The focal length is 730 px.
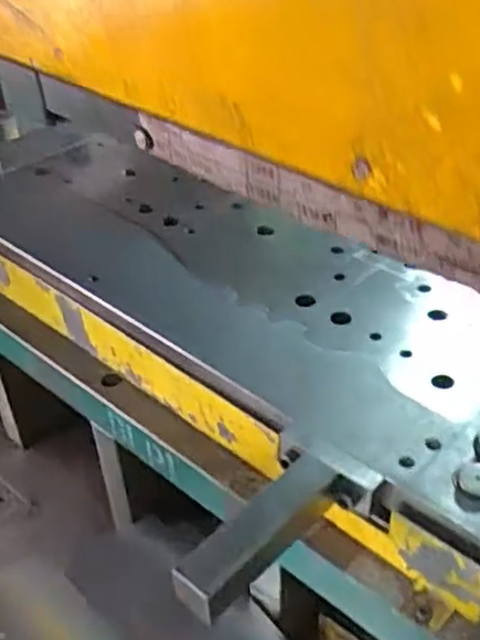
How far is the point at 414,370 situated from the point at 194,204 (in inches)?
12.45

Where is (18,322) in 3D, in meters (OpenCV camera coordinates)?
(-0.226, 0.003, 0.765)

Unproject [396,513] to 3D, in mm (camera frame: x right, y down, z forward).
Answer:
(107, 132, 488)

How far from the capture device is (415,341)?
23.68 inches

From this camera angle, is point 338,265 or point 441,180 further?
point 338,265

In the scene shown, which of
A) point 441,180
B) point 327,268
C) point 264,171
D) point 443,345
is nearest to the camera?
point 441,180

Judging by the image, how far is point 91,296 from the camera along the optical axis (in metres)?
0.66

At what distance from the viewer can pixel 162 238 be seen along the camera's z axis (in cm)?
74.6

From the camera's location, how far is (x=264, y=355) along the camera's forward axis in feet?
1.97

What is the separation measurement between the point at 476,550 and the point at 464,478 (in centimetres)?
4.8

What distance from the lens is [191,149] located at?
0.24 m

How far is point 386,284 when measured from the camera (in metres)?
0.65

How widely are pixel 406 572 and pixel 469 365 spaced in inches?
7.23

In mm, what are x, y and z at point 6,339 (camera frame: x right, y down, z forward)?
(-237, 20, 759)

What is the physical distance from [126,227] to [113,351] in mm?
155

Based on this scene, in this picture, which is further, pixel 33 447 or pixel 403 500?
pixel 33 447

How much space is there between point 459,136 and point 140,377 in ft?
1.87

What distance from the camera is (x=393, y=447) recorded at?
1.642 feet

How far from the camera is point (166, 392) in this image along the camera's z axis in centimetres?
64.2

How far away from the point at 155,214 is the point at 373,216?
1.919 ft

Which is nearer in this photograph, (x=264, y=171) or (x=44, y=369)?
(x=264, y=171)

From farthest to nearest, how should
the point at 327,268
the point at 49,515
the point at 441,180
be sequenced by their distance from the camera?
1. the point at 49,515
2. the point at 327,268
3. the point at 441,180

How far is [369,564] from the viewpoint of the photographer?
20.27 inches
